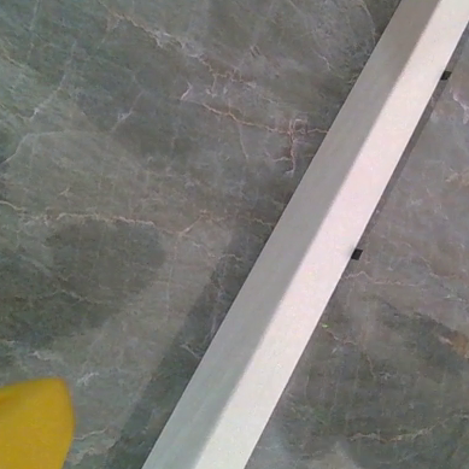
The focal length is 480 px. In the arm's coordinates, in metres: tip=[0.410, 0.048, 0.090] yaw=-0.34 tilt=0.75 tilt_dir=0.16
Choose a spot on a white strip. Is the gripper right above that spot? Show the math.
White strip: pixel (199, 456)
Where the gripper would land: (154, 313)
Offset right in the picture ≈ 0.004 m
Offset up in the picture ≈ -0.041 m
Picture right, in the arm's axes = (cos(yaw), sin(yaw)) = (cos(-0.34), sin(-0.34)) = (0.943, -0.333)
Picture up, in the arm's axes = (-sin(yaw), cos(yaw)) = (0.333, 0.943)
Move = offset right * picture right + offset up * picture up = 0.004 * (0.943, -0.333) + (-0.041) * (0.333, 0.943) = (-0.010, -0.040) m
New position = tip + move = (0.410, 0.048) + (-0.010, -0.040) = (0.400, 0.008) m
Distance to move = sqrt((-0.010)^2 + (-0.040)^2) = 0.041 m
Lined up (within 0.02 m)? 0.041 >= 0.02, so no
